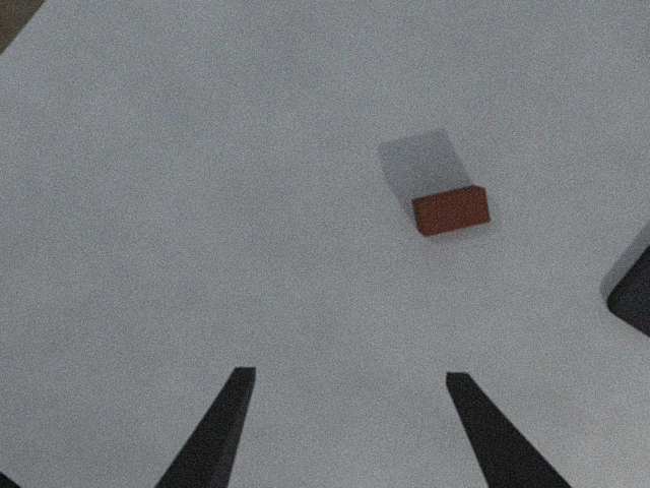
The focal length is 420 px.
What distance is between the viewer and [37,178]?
26.1 centimetres

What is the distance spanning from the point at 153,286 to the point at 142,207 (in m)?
0.052

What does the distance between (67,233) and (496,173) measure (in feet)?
0.890

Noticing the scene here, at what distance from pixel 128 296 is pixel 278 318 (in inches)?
3.92

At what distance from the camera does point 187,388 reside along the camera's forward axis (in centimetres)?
29.5

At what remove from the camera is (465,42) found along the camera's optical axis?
0.244 m

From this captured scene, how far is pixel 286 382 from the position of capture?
294 millimetres

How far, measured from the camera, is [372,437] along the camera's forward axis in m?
0.304

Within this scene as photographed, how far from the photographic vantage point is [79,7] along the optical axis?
23.9 centimetres

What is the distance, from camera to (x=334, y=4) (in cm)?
23.9

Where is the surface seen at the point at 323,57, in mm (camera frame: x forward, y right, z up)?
(246, -1, 108)

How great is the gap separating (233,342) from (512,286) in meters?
0.189

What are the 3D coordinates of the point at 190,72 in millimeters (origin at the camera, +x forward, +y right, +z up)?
(247, -78, 100)

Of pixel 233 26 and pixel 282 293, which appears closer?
pixel 233 26

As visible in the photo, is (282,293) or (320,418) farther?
(320,418)

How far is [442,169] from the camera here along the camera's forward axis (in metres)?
0.261

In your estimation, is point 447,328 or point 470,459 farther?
point 470,459
